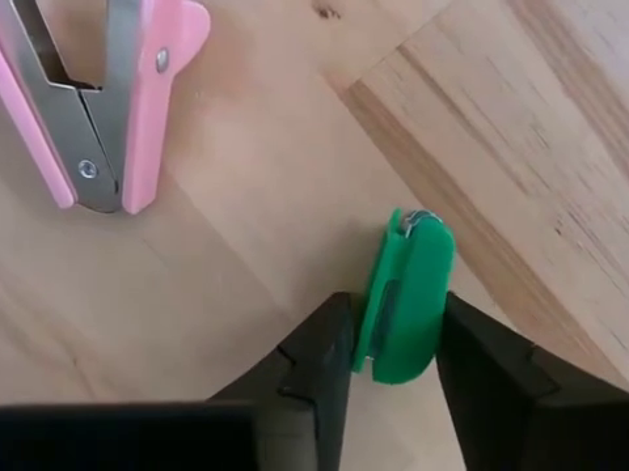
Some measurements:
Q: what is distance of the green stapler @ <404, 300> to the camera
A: 9 cm
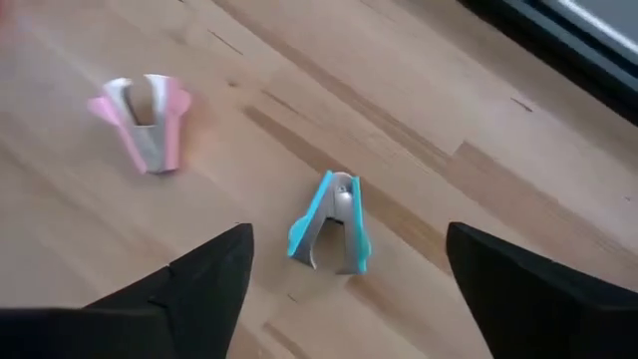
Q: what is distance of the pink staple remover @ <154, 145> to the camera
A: 19 cm
